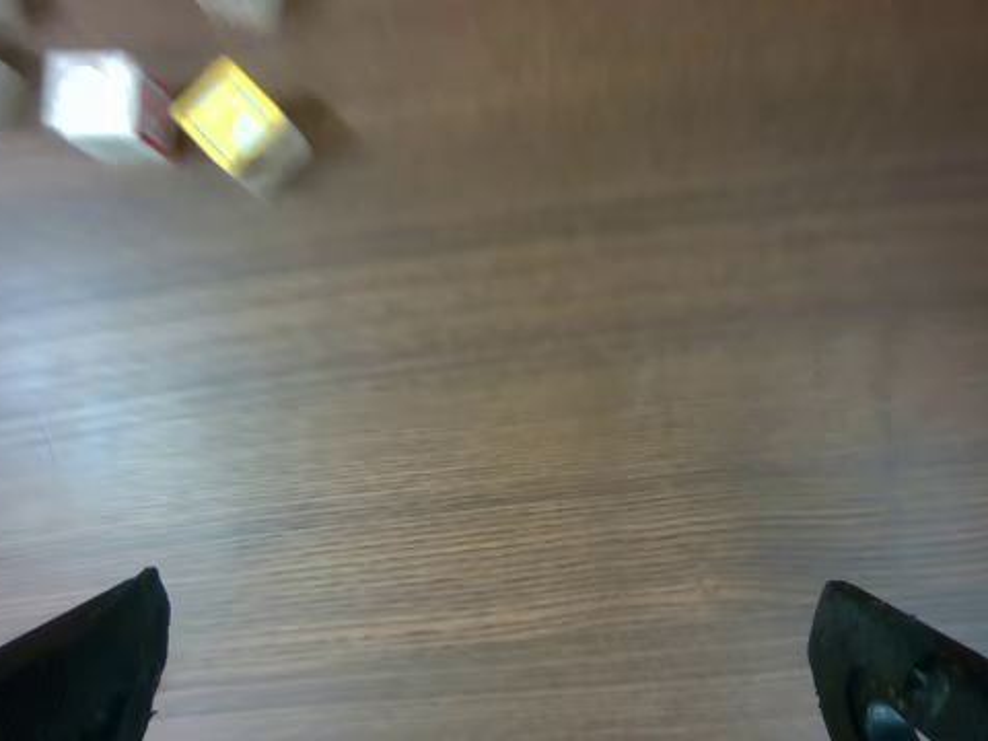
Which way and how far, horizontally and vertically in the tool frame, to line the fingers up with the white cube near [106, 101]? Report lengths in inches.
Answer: 5.6 in left / 2.3 in up
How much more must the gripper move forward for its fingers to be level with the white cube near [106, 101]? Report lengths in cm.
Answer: 19.1 cm
